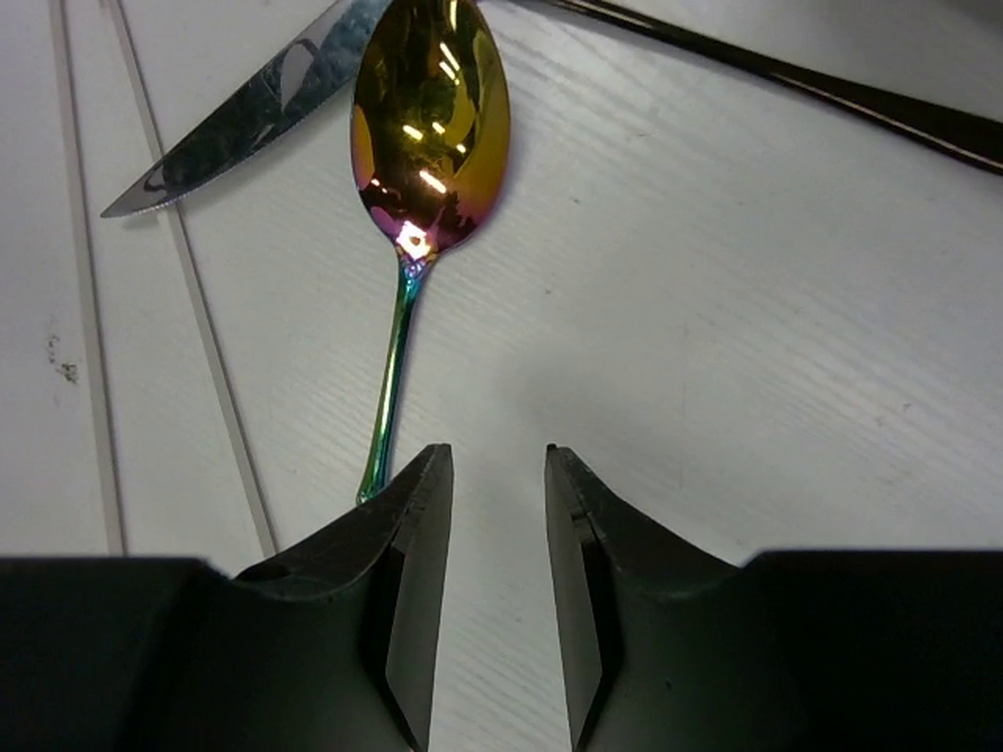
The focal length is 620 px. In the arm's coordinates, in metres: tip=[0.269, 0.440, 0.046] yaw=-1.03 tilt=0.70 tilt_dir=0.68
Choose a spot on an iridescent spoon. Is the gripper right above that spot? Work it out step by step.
Iridescent spoon: at (430, 116)
Going straight down, the gripper lands at: (512, 422)
Offset right in the picture ≈ -0.017 m
Offset up in the picture ≈ 0.082 m
Picture right, in the arm's axes = (cos(yaw), sin(yaw)) = (cos(-1.03), sin(-1.03)) = (0.515, -0.857)
Picture up, in the arm's axes = (-sin(yaw), cos(yaw)) = (0.857, 0.515)
Move = offset right × picture right + offset up × picture up = -0.017 × (0.515, -0.857) + 0.082 × (0.857, 0.515) = (0.062, 0.057) m
New position = tip + move = (0.269, 0.440) + (0.062, 0.057) = (0.331, 0.497) m
Length of the move = √(0.062² + 0.057²) = 0.084 m
Lined up (within 0.02 m)? 0.084 ≥ 0.02, so no
